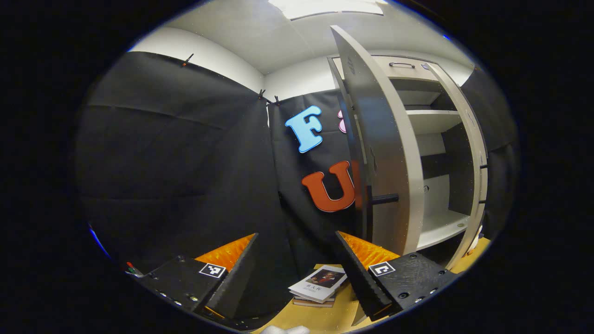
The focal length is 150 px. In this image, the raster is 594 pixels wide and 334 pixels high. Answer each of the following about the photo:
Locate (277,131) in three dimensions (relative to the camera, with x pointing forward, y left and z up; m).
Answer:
(1.069, 0.169, 0.321)

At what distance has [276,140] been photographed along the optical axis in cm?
106.8

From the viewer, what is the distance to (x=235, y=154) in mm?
754

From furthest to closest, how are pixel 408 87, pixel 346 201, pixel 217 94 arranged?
pixel 346 201
pixel 217 94
pixel 408 87

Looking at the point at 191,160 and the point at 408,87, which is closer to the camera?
the point at 408,87

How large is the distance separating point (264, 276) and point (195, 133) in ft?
3.28

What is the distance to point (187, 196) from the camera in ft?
1.63

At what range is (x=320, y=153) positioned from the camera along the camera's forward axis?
1.00 m

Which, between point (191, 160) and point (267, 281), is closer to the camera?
point (191, 160)

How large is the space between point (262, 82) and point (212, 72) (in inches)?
45.41

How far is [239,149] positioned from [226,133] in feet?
0.41

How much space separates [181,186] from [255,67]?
1.82 metres

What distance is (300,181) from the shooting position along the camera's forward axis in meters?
1.03

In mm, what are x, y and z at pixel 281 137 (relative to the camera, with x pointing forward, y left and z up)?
(1060, 132, 265)

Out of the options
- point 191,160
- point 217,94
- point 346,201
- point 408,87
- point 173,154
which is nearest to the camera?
point 408,87

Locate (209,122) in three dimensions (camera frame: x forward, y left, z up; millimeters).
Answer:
(611, 448, 267)

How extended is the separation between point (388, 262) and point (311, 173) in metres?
0.95

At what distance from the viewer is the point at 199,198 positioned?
1.808 feet

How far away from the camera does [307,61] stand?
137.3cm

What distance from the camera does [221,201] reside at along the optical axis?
64.8 cm

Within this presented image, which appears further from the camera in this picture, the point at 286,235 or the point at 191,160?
the point at 286,235

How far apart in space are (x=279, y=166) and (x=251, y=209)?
1.332ft

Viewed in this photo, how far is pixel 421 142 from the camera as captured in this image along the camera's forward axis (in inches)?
19.27
